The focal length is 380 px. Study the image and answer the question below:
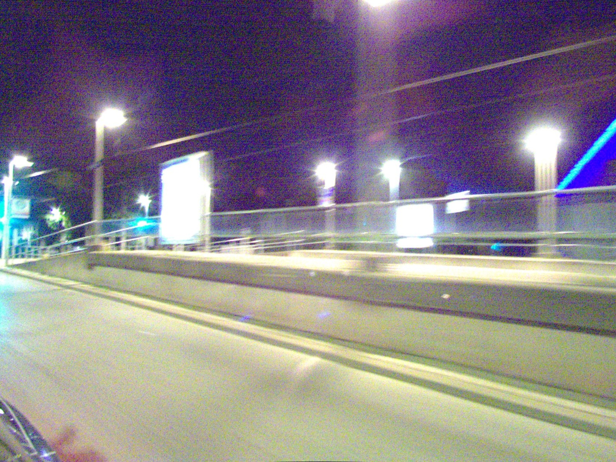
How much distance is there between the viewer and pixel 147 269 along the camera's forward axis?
30.2 ft

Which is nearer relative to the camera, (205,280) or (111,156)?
(205,280)

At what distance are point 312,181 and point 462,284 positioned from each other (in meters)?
51.3

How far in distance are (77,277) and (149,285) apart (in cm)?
486

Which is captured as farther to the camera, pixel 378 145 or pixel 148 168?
pixel 148 168

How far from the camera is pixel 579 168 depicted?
98.9 feet

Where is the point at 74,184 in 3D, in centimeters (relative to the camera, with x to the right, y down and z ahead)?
(-3902, -753, 6559)

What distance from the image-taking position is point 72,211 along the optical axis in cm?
5840

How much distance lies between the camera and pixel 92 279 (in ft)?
38.3

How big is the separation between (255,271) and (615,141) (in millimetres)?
33838

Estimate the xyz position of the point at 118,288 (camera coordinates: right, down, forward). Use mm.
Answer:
(-4885, 1452, 10131)

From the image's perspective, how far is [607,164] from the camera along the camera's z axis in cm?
2906

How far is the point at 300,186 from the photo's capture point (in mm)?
54764

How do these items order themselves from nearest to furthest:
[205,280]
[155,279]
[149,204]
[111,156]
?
[205,280] < [155,279] < [149,204] < [111,156]

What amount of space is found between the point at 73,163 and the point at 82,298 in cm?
6783

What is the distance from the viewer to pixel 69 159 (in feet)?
219

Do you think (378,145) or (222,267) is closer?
(378,145)

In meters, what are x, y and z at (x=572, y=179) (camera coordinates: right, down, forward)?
(21.48, -4.08, 30.44)

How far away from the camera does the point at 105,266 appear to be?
11.0 meters

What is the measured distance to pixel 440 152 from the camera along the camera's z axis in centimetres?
1202

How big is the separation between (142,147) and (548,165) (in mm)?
52763

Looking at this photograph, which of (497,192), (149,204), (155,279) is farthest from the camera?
(149,204)

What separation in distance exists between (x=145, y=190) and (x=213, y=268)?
46.8m
